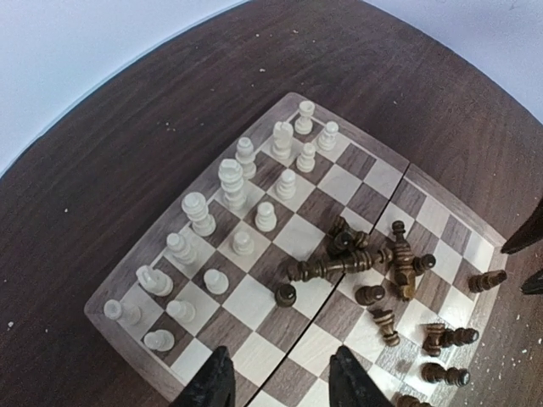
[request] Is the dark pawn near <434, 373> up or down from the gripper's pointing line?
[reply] In the end effector's frame, the vertical direction toward the dark pawn near <434, 373> is down.
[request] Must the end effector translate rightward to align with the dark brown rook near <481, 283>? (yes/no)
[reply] yes
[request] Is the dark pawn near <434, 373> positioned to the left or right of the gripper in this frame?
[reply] Looks like right.
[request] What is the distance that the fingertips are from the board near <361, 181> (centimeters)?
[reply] It measures 18.4 cm.
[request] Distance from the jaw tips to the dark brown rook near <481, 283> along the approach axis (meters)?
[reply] Something like 0.092 m.
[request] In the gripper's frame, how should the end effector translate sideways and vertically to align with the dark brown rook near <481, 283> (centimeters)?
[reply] It's 16.9 cm right and 5.0 cm down in the gripper's frame.
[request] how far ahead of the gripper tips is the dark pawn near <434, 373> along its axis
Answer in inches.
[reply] Around 1.6 in forward.
